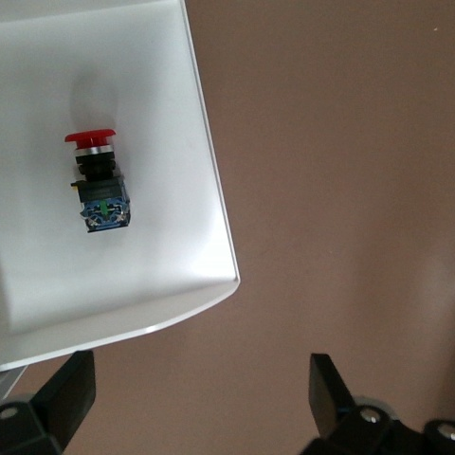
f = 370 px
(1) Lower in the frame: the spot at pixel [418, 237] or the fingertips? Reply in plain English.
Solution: The fingertips are lower in the frame.
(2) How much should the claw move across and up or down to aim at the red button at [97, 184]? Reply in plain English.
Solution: That's 3.8 inches to the left and 3.1 inches up.
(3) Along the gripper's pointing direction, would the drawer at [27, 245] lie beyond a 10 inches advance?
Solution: Nope.
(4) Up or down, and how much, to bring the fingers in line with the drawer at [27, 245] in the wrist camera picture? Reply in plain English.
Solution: Offset is 1.1 inches up.
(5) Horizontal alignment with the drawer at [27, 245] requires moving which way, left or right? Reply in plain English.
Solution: I'm going with left.
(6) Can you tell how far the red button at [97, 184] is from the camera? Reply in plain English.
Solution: Around 11.9 inches.
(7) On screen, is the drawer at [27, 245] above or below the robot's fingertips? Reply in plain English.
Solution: The drawer at [27, 245] appears above the robot's fingertips in the picture.
